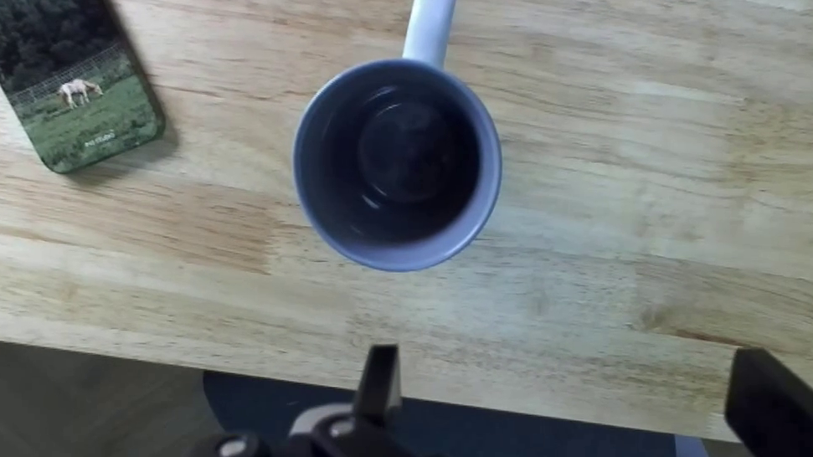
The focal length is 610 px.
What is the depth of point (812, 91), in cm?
36.6
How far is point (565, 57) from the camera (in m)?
0.356
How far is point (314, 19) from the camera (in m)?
0.346
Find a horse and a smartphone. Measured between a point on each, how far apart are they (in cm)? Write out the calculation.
Horse: pixel (75, 89), depth ≈ 34.4 cm
Smartphone: pixel (49, 38), depth ≈ 33.6 cm
Difference across the image ≈ 2.7 cm
Depth difference = 34.4 - 33.6 = 0.8 cm
Straight-line distance = √(difference across the image² + depth difference²) = √(2.7² + 0.8²) = 2.8 cm
